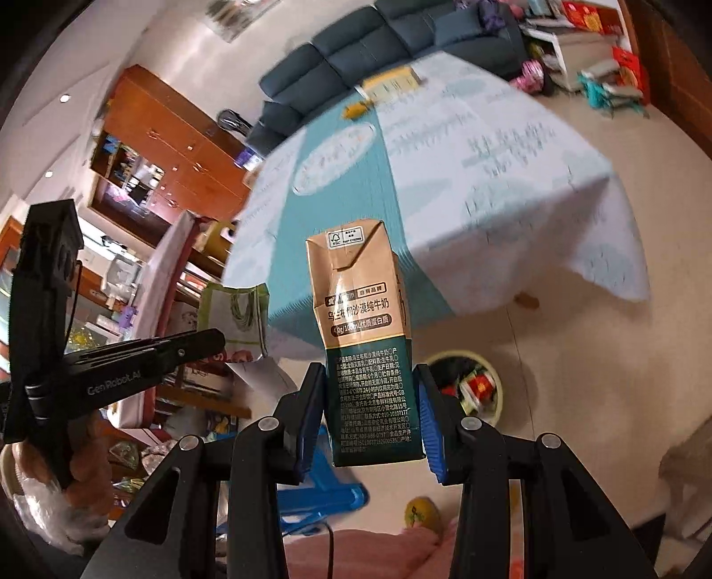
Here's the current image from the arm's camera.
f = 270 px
**Question:** Give me the depth of the spot at pixel <458, 128>.
**Answer:** 0.316 meters

**Question:** Give me the depth of the spot at pixel <501, 181>.
**Answer:** 0.245 meters

**Question:** Give me the depth of the spot at pixel <220, 455>.
**Answer:** 0.062 meters

**Question:** Give me the depth of the spot at pixel <507, 263>.
**Answer:** 0.300 meters

**Question:** Give me the depth of the spot at pixel <336, 384>.
**Answer:** 0.103 meters

